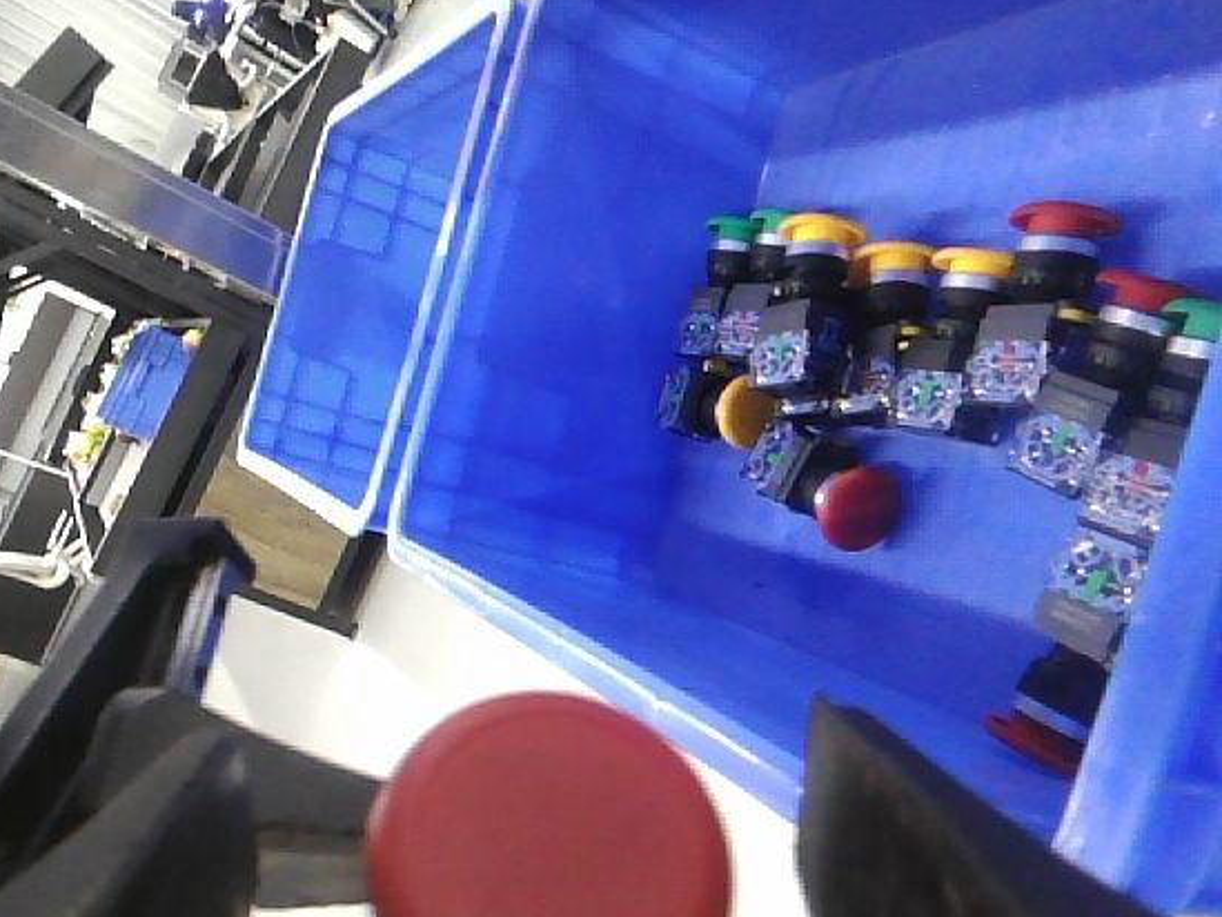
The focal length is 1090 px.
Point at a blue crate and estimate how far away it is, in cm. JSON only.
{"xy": [403, 145], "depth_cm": 93.6}
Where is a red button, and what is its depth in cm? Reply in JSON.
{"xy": [550, 880], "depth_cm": 10.8}
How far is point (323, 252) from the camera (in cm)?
96.7
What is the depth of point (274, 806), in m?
0.16
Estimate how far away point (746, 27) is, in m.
0.56
